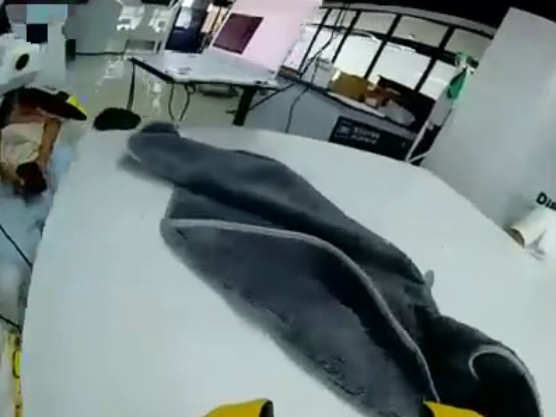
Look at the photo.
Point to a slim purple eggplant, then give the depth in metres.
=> Slim purple eggplant not found
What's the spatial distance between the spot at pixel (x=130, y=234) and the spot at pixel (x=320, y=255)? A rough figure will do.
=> 0.20 m
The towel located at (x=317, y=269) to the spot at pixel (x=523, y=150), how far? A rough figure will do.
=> 3.03 m
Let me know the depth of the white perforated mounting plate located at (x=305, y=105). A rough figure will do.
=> No white perforated mounting plate visible
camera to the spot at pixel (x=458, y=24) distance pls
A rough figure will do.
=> 2.90 m
